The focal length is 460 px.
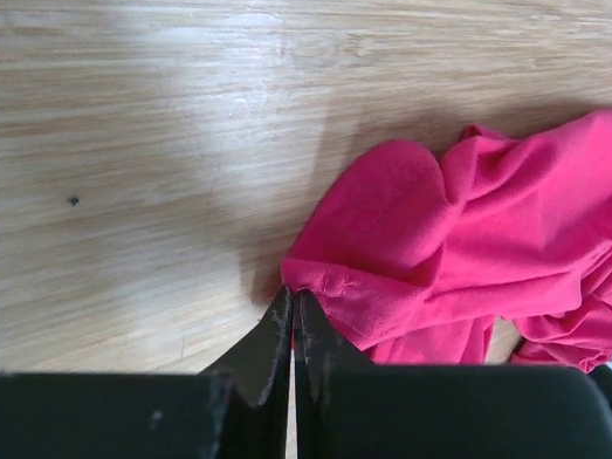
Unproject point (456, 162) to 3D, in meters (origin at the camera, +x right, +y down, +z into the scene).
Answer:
(0.049, -0.022, 0.148)

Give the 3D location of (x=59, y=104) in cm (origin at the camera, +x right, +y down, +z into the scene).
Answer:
(-5.0, -2.5, 9.3)

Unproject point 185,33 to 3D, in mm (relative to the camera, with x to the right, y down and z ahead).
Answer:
(-26, -42, 98)

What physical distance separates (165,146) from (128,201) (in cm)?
1.7

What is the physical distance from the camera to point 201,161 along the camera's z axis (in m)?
0.120

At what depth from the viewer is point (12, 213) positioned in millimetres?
100

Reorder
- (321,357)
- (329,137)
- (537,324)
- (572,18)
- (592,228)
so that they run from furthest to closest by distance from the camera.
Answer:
1. (537,324)
2. (592,228)
3. (572,18)
4. (329,137)
5. (321,357)

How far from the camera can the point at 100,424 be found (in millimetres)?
31

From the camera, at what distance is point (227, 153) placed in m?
0.123

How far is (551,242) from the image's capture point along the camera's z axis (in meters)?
0.221

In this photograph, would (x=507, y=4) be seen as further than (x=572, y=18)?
No

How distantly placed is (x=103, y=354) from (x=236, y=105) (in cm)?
8.7

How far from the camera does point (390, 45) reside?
131 mm

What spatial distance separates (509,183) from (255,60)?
108mm

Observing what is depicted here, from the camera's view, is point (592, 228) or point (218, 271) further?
point (592, 228)

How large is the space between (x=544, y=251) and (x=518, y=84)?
8.0cm

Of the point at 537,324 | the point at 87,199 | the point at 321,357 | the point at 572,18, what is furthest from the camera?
the point at 537,324

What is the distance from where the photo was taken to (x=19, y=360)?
124mm

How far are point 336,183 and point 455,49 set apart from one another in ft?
0.187

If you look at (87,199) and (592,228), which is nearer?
(87,199)

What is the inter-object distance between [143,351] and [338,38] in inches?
4.46

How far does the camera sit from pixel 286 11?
0.108 m

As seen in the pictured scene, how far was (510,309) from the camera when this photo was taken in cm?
21.6
